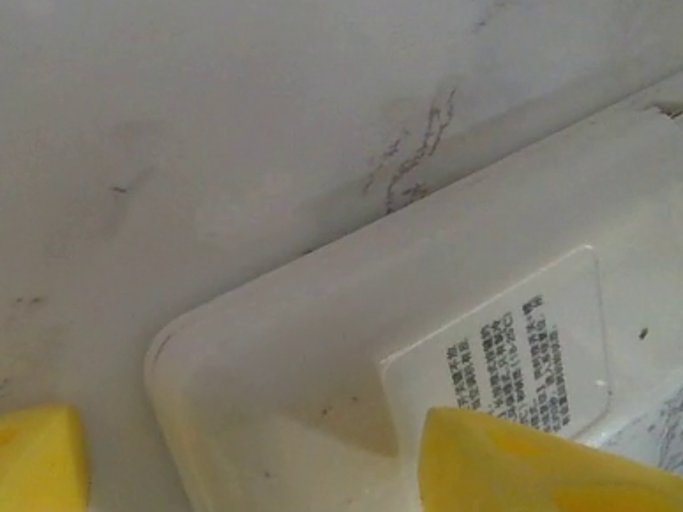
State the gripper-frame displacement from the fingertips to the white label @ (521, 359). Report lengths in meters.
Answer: right 0.039 metres, up 0.006 metres, forward 0.010 metres
